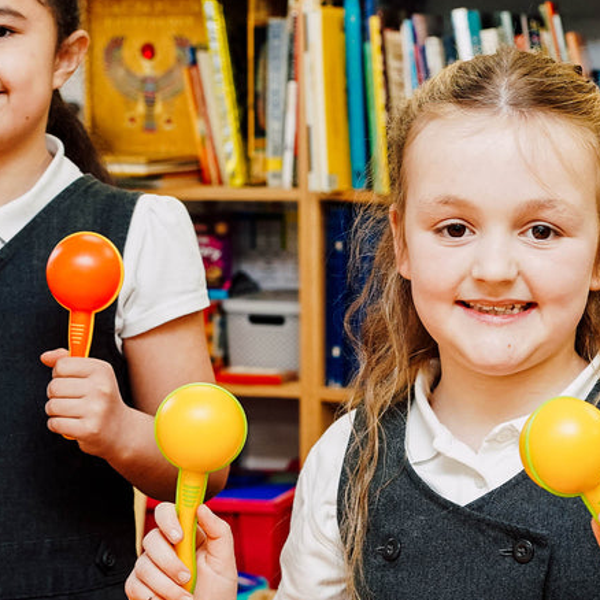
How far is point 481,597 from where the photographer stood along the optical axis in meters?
1.22

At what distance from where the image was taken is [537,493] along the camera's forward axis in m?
1.22

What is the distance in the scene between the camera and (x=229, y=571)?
3.60ft

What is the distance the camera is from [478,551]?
122 centimetres

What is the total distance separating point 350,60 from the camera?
2.86m

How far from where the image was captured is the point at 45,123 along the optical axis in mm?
1560

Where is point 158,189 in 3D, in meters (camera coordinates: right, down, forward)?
(-0.28, -0.22, 2.99)

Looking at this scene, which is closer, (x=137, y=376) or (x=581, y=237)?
(x=581, y=237)

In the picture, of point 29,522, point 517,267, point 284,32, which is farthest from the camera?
point 284,32

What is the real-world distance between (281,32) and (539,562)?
1.92 meters

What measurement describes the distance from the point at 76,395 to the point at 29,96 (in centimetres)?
35

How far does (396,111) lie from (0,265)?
424mm

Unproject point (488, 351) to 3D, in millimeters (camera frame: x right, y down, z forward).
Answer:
(149, 41, 1197)

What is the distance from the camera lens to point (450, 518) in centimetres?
124

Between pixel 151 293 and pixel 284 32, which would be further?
pixel 284 32

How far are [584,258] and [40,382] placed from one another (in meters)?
0.57

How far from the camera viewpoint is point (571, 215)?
1215 mm

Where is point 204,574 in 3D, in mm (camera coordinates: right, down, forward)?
(-70, 202, 1093)

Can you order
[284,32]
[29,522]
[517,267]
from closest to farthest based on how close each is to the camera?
[517,267]
[29,522]
[284,32]

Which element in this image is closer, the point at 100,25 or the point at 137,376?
the point at 137,376

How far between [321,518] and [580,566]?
0.23m

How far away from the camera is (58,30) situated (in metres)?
1.54

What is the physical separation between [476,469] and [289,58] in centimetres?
181
